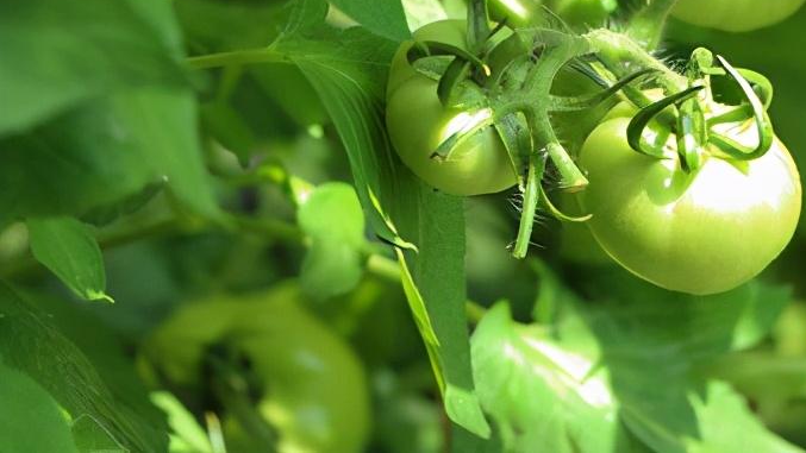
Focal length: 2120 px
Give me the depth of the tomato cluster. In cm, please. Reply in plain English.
The camera is 52.3 centimeters from the tomato cluster.
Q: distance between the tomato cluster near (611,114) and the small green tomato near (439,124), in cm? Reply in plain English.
That's roughly 4.6 centimeters.
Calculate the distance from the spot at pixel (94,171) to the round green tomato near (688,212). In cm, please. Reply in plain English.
Roughly 15.0 centimeters in a straight line.
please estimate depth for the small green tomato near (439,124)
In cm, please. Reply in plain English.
Maybe 50.1 centimeters.
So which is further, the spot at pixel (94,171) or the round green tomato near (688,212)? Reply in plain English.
The round green tomato near (688,212), by depth.
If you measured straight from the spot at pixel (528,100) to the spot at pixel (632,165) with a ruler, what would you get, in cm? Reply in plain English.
About 3.0 centimeters, straight-line.
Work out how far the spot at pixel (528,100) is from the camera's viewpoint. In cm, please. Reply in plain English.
Approximately 49.9 centimeters.
